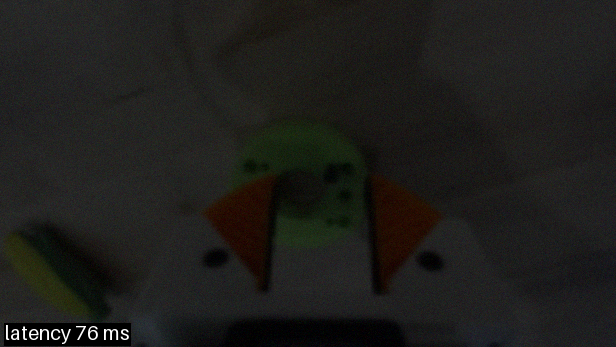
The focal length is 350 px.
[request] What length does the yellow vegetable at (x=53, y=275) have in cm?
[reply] 9.5 cm.
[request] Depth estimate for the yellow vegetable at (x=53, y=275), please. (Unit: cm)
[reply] 25.9 cm.
